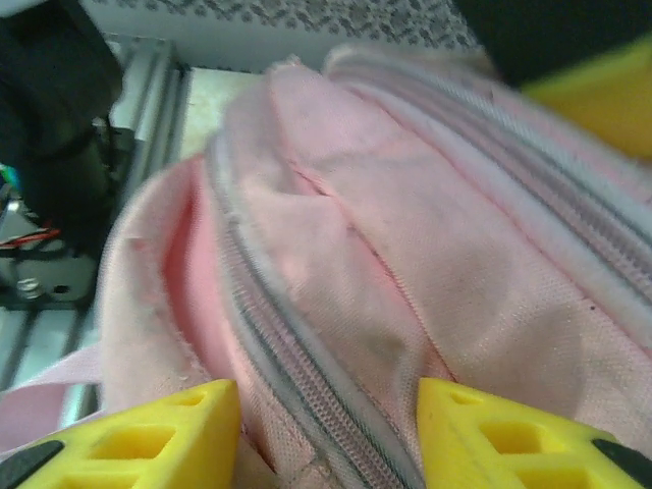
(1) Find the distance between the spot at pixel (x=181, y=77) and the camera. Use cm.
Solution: 49.5 centimeters
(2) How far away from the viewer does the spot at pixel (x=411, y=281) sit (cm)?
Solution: 10.1 centimeters
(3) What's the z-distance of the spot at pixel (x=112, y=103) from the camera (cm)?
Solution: 26.1 centimeters
